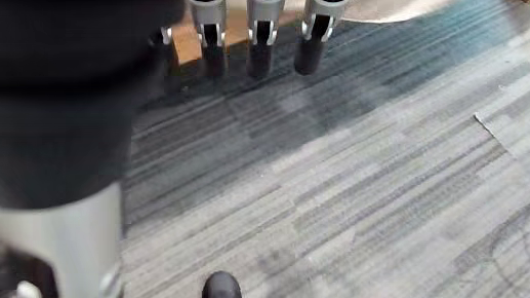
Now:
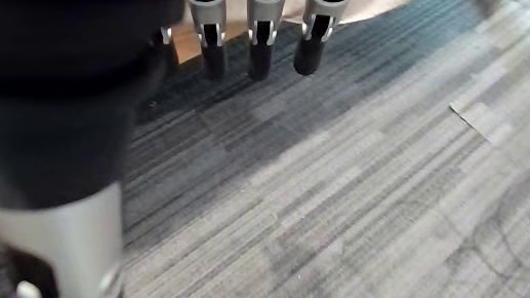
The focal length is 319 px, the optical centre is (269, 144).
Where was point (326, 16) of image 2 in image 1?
on the gripper
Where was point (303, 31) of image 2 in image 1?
on the gripper
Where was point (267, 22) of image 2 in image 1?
on the gripper
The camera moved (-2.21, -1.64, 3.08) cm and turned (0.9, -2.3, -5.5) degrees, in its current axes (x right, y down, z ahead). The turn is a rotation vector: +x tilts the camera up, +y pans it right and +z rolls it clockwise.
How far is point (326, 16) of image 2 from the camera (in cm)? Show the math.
Match in image 1: it moves with the camera, so can't triangulate
Depth by eye ~ 15.5 cm
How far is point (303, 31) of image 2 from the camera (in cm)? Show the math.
Match in image 1: it moves with the camera, so can't triangulate
Depth by eye ~ 16.8 cm
